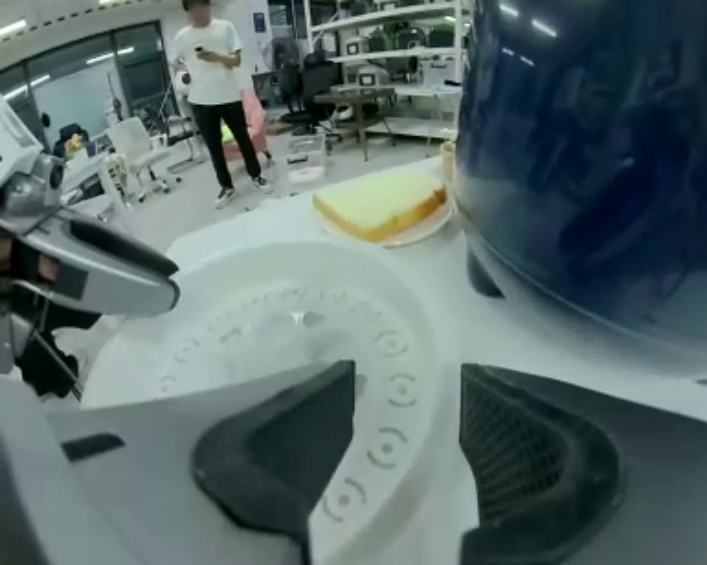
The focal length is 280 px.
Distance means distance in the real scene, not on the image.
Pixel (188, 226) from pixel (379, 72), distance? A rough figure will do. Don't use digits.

two hundred fifty-seven centimetres

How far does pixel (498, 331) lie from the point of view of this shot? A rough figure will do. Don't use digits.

eighteen centimetres

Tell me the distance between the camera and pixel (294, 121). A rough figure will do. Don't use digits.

two hundred ninety-seven centimetres

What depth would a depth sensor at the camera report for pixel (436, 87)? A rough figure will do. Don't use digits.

one hundred ninety-nine centimetres

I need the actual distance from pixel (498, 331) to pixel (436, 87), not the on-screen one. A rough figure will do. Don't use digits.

two hundred fifty-nine centimetres

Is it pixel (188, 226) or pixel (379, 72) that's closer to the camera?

pixel (188, 226)

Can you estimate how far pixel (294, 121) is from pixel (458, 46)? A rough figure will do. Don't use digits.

two hundred three centimetres

